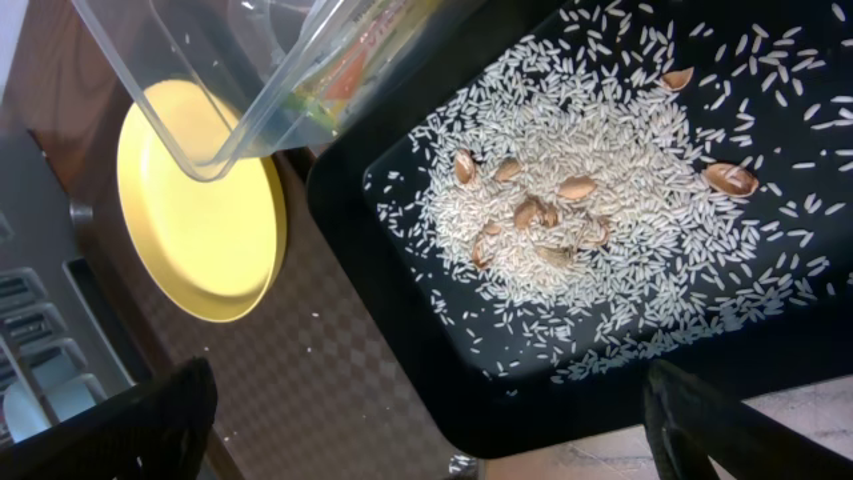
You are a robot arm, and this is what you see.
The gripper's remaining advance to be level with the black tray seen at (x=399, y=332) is 13.5 centimetres.
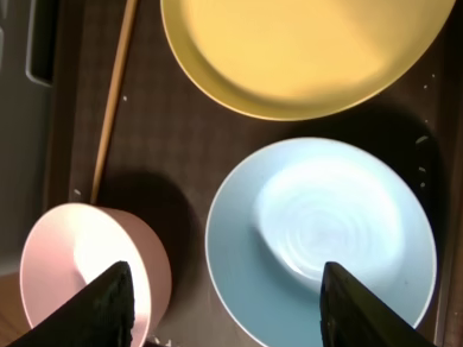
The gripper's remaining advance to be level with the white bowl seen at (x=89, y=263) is 17.7 centimetres.
